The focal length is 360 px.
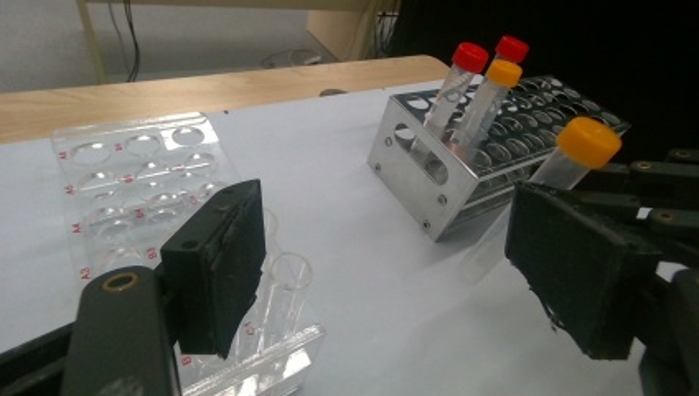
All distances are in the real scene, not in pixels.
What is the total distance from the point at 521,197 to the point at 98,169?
18.9 cm

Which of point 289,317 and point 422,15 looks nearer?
point 289,317

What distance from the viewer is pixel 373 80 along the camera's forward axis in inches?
19.79

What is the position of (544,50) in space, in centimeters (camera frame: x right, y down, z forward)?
(55.2, -41.2, 99.3)

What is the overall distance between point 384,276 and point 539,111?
0.218 m

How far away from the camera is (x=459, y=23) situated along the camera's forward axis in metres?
1.225

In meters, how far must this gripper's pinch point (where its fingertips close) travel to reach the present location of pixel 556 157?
0.092

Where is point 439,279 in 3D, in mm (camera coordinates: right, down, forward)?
(68, 61, 264)

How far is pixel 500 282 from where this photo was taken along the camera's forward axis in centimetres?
27.5

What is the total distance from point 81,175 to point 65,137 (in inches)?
1.13

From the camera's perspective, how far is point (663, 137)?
0.788 m

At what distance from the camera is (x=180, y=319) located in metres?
0.067

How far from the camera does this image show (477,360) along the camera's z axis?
22.7 centimetres

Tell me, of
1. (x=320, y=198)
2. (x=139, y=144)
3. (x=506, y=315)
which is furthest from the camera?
(x=320, y=198)

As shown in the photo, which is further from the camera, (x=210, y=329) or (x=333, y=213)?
(x=333, y=213)

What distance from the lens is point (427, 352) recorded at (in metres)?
0.223

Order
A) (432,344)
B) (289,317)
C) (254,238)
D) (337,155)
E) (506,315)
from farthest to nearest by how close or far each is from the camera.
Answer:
(337,155)
(506,315)
(432,344)
(289,317)
(254,238)

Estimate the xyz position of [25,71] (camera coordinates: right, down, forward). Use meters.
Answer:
(-1.237, -0.482, 1.364)

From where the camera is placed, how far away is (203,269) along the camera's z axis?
2.53 inches

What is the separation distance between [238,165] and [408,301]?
0.566ft

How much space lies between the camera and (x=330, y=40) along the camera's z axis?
2.027 m

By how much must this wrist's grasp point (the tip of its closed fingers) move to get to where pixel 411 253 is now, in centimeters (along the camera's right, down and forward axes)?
(3.8, 3.6, 16.3)

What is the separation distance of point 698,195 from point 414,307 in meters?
0.159

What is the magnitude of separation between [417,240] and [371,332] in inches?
3.58

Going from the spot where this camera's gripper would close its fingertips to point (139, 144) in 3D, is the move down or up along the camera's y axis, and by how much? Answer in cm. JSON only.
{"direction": "up", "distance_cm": 3.5}

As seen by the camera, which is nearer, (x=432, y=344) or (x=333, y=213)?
(x=432, y=344)

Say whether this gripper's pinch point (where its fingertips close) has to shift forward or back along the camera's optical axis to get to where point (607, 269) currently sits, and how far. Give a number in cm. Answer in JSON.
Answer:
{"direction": "back", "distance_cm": 4.6}
